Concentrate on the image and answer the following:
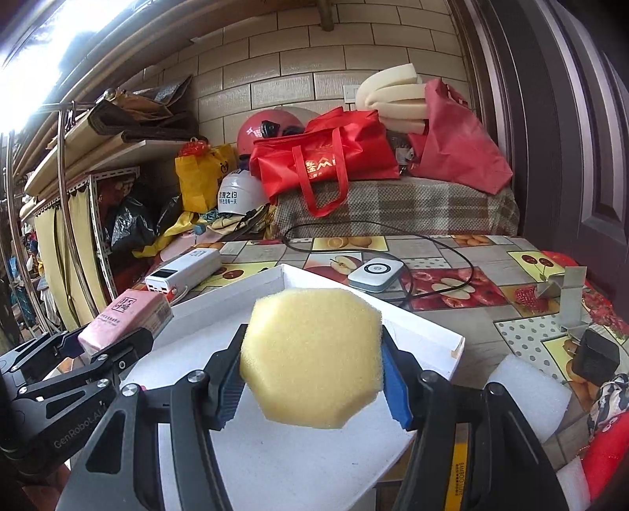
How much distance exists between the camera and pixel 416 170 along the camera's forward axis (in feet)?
2.093

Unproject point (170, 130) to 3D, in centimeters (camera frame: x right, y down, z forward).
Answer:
(-53.4, -51.8, 69.9)

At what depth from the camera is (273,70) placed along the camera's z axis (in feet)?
2.493

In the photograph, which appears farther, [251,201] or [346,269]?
[251,201]

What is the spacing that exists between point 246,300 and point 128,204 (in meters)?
0.835

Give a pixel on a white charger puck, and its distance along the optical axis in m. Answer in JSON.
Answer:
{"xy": [374, 275], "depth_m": 0.340}

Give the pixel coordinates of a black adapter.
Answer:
(594, 355)

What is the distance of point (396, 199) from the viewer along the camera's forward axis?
59.3cm

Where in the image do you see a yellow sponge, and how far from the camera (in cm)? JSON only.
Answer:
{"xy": [312, 355], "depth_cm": 8.7}

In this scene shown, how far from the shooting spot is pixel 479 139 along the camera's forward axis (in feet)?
1.527

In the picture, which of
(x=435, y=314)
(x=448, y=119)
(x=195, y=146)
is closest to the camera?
(x=435, y=314)

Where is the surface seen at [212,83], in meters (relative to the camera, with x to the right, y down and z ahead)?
(-0.453, -0.835, 0.802)

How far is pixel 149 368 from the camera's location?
0.647ft

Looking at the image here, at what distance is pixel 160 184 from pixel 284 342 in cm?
127.4

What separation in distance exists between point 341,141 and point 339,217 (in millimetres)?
205

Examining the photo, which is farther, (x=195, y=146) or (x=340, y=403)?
(x=195, y=146)

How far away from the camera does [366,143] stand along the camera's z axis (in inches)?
21.60

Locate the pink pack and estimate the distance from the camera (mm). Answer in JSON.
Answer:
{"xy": [125, 319], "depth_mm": 126}

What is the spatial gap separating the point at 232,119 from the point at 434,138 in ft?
2.668

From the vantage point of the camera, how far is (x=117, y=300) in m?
0.146

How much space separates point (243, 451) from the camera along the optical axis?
0.419 ft
